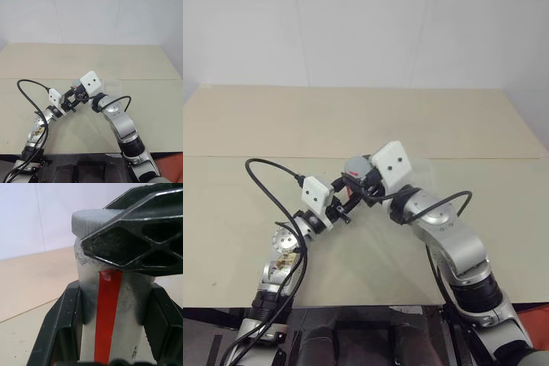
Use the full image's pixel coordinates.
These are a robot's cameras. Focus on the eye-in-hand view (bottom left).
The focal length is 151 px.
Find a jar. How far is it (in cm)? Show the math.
Location: (107, 312)
Opposite edges: (80, 288), (152, 283)
Size in the image = sqrt((152 - 80)**2 + (288 - 283)**2) = 72 px
Actual size ~ 3.6 cm
Depth = focal length * actual size / size in the image = 151 * 3.6 / 72 = 7.6 cm
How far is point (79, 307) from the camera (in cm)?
7.5
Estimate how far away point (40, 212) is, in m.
0.612
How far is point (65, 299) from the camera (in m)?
0.072
